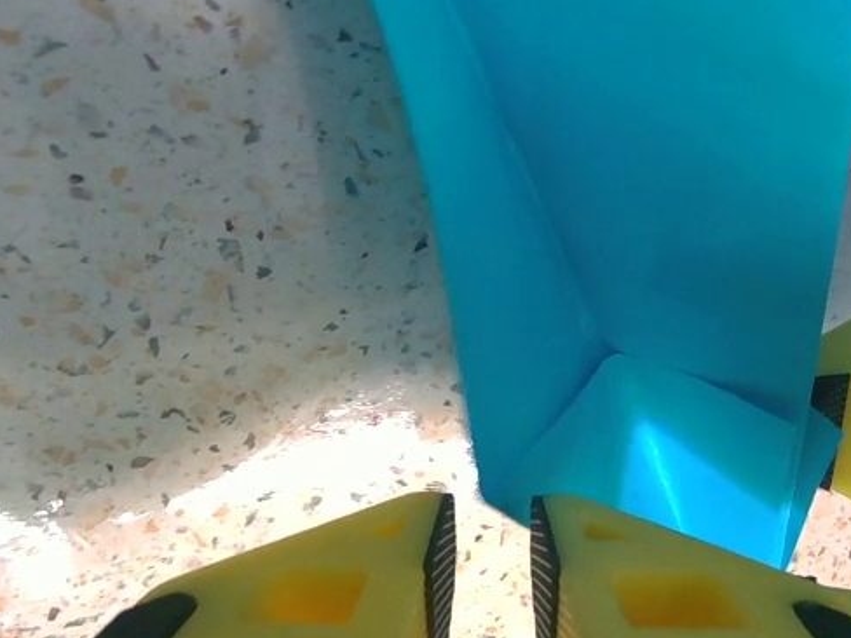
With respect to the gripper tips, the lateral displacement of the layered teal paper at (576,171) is 1.3 centimeters right.
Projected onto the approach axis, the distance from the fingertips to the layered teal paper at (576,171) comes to 4.3 centimeters.
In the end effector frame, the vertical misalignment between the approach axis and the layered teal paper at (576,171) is 3.6 centimeters up.
